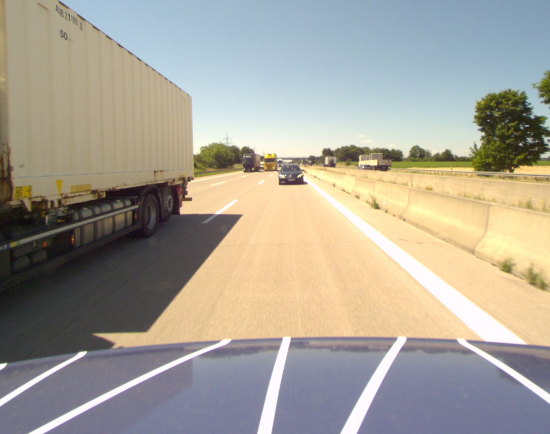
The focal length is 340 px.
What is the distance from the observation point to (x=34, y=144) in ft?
13.5

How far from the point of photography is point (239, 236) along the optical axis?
26.6 ft

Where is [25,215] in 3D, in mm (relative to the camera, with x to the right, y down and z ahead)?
(-2889, -36, 4091)

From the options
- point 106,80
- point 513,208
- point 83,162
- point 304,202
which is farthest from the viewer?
point 304,202

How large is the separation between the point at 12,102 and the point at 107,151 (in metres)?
2.05

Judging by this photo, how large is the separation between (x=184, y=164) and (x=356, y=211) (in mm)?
5618

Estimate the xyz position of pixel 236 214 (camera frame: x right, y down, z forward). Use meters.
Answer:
(-1.26, -0.11, 11.42)

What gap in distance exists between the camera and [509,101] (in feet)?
118

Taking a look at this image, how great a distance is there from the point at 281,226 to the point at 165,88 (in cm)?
463

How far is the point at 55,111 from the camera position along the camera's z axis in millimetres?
4431

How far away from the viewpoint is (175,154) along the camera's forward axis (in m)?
9.24

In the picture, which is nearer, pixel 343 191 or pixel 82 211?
pixel 82 211

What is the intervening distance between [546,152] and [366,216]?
40087 millimetres

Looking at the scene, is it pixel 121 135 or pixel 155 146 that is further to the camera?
pixel 155 146

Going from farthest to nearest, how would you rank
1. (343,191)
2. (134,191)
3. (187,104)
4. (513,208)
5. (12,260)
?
1. (343,191)
2. (187,104)
3. (513,208)
4. (134,191)
5. (12,260)

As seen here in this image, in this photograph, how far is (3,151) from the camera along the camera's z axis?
3.78m

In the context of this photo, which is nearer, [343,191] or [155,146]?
[155,146]

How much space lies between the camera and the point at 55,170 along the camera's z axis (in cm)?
453

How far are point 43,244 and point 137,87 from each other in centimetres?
366

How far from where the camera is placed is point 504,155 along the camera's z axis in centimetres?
3750

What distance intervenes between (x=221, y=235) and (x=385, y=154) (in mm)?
58700

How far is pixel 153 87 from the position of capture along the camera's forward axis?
7589 mm

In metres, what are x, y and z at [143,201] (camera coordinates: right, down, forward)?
(-2.77, -0.36, 7.32)
